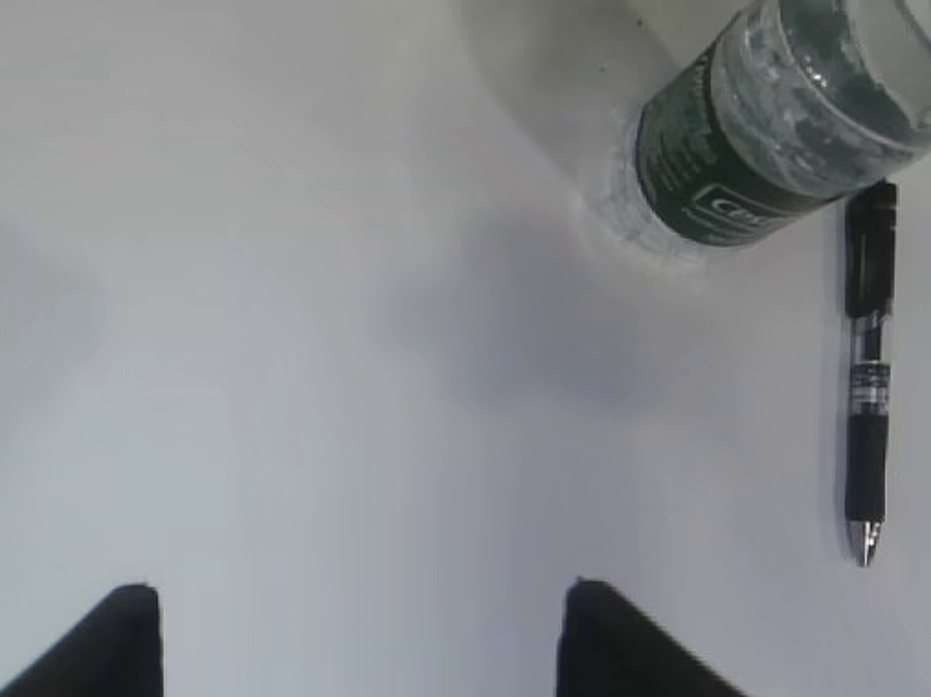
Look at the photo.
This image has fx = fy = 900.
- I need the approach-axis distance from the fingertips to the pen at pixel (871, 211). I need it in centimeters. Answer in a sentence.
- The pen at pixel (871, 211) lies ahead of the gripper tips, along the gripper axis, by 23.4 centimeters.
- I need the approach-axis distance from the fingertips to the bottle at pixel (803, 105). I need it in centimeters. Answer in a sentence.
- The bottle at pixel (803, 105) lies ahead of the gripper tips, along the gripper axis, by 13.6 centimeters.
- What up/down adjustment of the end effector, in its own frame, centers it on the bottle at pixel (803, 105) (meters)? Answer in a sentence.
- The TCP, moving up or down in gripper coordinates to center on the bottle at pixel (803, 105), needs to go 0.063 meters up.
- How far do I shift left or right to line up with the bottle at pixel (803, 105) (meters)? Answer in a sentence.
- The arm's lateral step to align the jaws with the bottle at pixel (803, 105) is 0.110 meters right.
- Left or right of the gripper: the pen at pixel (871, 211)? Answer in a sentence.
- The lateral correction needed for the pen at pixel (871, 211) is to the right.
